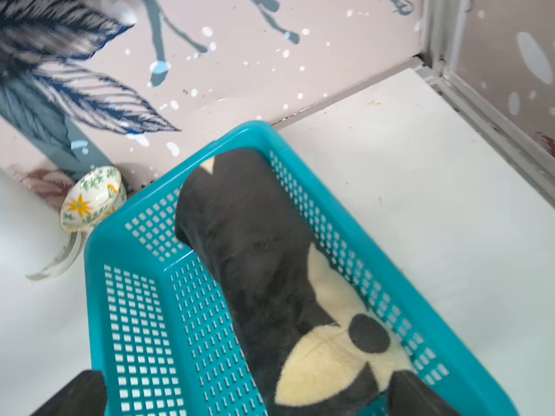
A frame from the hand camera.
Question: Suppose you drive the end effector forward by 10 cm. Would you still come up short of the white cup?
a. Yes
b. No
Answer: a

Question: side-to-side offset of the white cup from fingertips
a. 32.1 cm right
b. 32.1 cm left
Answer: b

